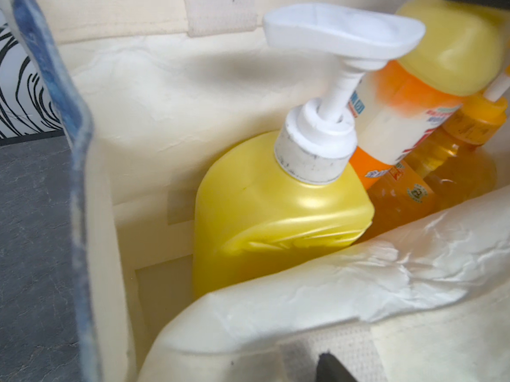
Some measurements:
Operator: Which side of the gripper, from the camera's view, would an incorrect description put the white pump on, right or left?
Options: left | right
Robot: left
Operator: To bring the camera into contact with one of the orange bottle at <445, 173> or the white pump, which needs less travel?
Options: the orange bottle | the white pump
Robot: the white pump
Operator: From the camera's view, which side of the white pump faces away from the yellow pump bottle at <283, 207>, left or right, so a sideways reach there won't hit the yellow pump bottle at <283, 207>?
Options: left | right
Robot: right
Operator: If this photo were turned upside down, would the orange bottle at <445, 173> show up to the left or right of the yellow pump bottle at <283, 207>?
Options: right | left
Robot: left
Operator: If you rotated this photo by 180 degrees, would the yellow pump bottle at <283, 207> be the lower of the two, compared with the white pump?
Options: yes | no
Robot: no
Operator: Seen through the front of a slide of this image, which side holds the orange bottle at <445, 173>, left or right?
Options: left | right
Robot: right
